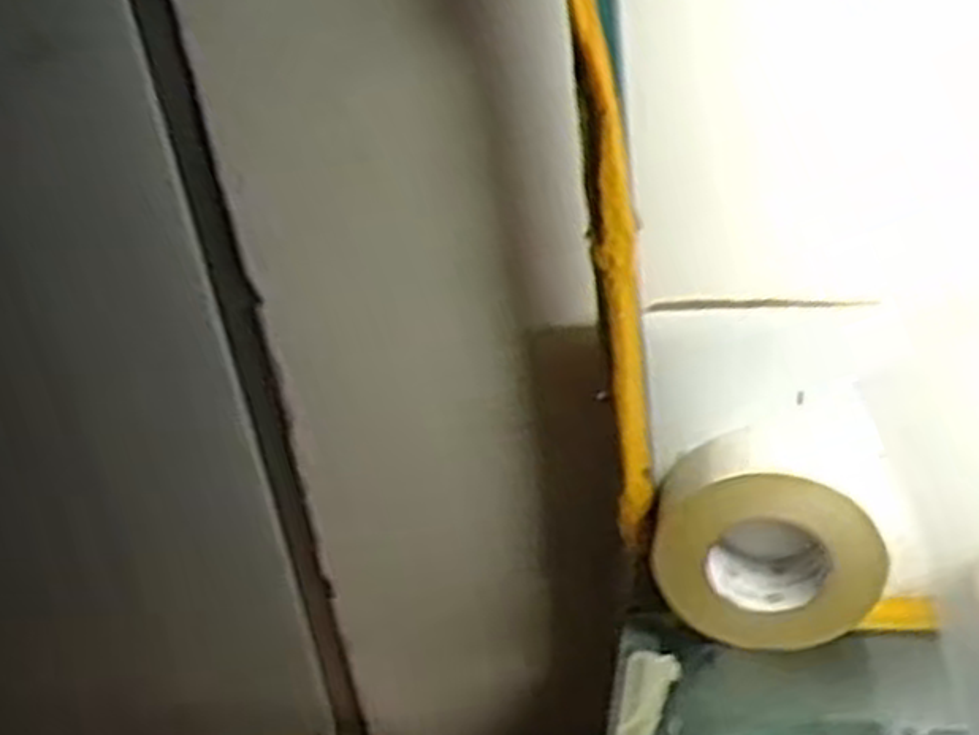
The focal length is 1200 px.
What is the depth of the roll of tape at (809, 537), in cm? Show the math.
Opposite edges: (650, 559), (926, 559)
True size: about 18.0 cm
Apparent size = 926 - 650 = 276 px
Depth = focal length * true size / apparent size = 1200 * 18.0 / 276 = 78.3 cm
